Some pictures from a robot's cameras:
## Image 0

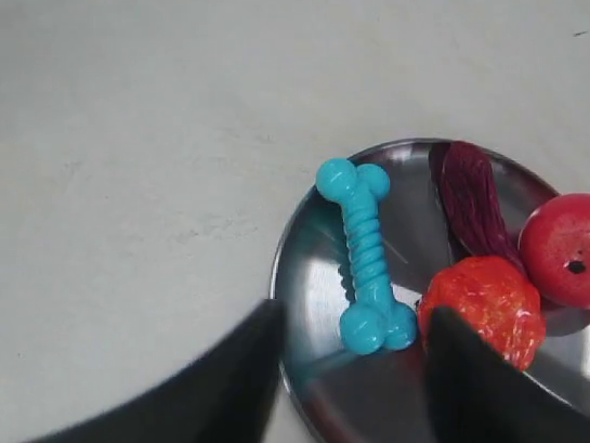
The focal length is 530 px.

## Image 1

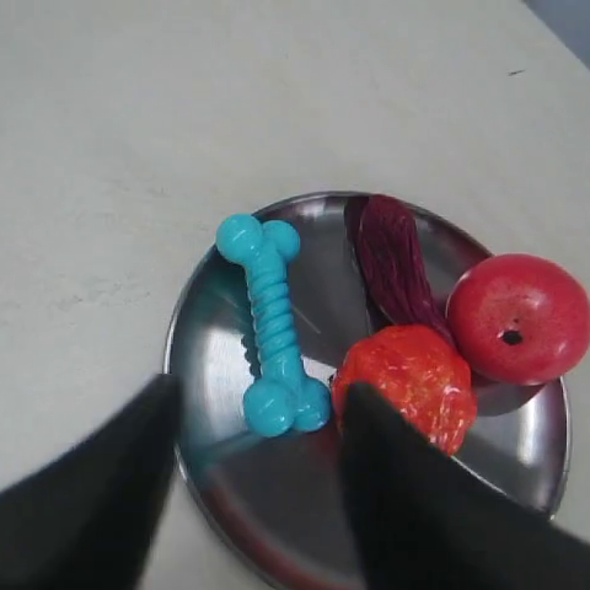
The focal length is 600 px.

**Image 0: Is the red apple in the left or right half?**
Right.

